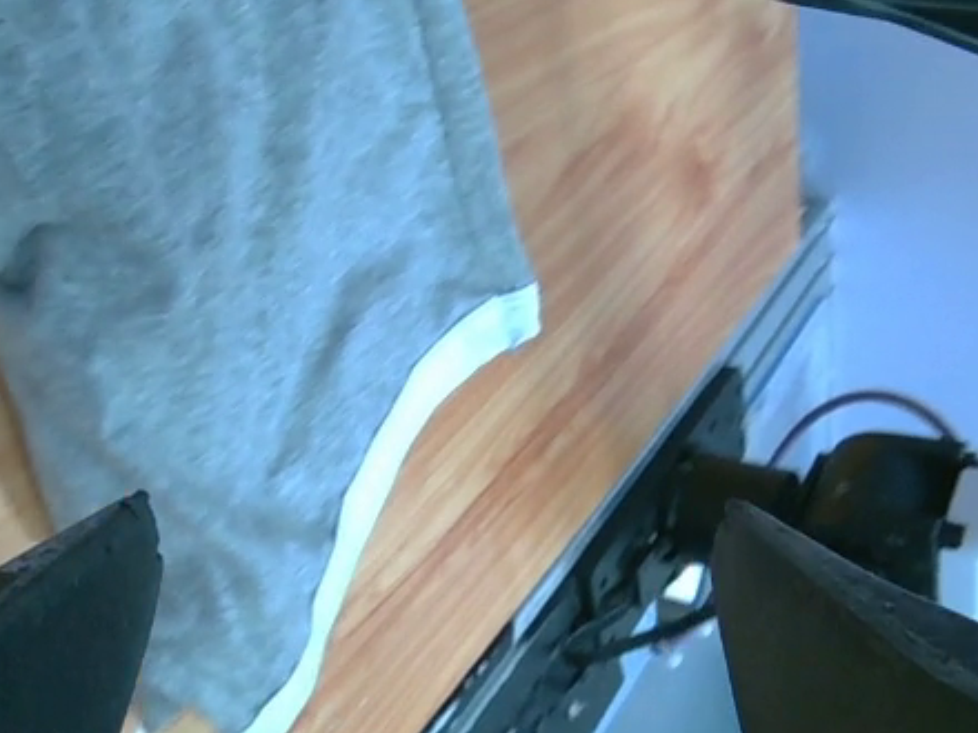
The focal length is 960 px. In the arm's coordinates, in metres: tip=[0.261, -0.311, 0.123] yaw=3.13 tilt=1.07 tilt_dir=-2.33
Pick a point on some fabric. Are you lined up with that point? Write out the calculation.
Fabric: at (174, 65)
Going straight down, the gripper lands at: (93, 432)
Offset right in the picture: about 0.032 m
Offset up in the picture: about 0.079 m
Picture right, in the arm's axes = (cos(yaw), sin(yaw)) = (cos(3.13), sin(3.13)) = (-1.000, 0.012)
Picture up, in the arm's axes = (-sin(yaw), cos(yaw)) = (-0.012, -1.000)
Move = offset right * picture right + offset up * picture up = 0.032 * (-1.000, 0.012) + 0.079 * (-0.012, -1.000) = (-0.033, -0.079) m
Goal = tip + move = (0.261, -0.311) + (-0.033, -0.079) = (0.228, -0.390) m
Length of the move = sqrt((-0.033)^2 + (-0.079)^2) = 0.086 m
Lined up (within 0.02 m)? 0.086 >= 0.02, so no
